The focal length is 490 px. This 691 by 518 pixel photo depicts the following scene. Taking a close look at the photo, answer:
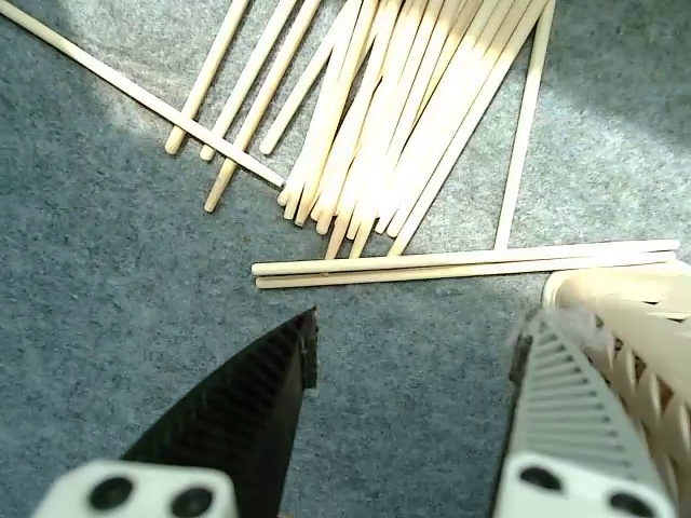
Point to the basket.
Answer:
[637, 324]

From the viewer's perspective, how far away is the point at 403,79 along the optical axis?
0.238 meters

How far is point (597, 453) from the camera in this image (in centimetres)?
8.1

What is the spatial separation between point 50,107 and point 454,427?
0.893 feet

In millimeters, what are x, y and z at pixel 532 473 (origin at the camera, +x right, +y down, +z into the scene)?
(29, 34, 76)

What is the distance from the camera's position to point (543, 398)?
96 mm

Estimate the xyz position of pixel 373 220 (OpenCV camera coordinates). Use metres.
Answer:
(0.014, -0.018, 0.251)

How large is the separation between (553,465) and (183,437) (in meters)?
0.063

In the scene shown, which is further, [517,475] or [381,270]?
[381,270]

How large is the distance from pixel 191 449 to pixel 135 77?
224 mm

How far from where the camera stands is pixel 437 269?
0.816 ft

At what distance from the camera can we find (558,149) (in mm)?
236

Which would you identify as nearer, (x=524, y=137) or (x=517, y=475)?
(x=517, y=475)

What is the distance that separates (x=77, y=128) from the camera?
258 mm

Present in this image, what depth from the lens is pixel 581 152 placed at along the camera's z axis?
0.235 m

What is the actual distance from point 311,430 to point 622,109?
22.5cm

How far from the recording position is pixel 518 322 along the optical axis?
0.818 ft
